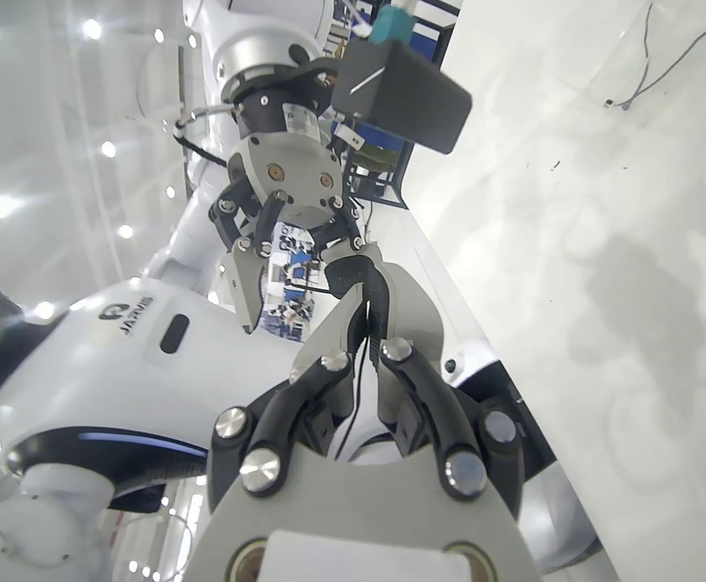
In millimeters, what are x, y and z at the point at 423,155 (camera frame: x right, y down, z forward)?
(167, -315, 614)

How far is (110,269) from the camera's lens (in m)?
4.060

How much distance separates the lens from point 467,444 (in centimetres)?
6.1

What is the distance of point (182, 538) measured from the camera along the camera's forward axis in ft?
13.180

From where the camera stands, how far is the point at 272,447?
0.062 metres

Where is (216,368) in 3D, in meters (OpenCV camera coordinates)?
(-0.193, 0.110, 0.395)

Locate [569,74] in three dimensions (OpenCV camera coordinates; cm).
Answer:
(23.7, -23.5, 26.5)

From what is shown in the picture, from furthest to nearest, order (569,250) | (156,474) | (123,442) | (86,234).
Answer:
(86,234), (156,474), (123,442), (569,250)

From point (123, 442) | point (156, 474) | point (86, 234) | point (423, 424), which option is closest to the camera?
point (423, 424)

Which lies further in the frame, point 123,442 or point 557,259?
point 123,442

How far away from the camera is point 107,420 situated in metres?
0.305

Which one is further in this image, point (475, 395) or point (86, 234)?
point (86, 234)

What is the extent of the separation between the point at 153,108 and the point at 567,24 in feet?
18.599

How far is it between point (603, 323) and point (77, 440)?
55.0cm

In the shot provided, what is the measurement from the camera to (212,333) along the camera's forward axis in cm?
42.2

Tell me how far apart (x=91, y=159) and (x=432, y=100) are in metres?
4.922

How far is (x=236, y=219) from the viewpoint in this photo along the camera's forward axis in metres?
0.161

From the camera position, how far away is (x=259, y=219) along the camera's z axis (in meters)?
0.162

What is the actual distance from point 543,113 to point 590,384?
0.299 meters

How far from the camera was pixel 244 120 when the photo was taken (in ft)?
0.568

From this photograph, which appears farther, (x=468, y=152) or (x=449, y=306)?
(x=449, y=306)

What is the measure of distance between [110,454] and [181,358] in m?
0.136

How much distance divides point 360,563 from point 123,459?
434mm
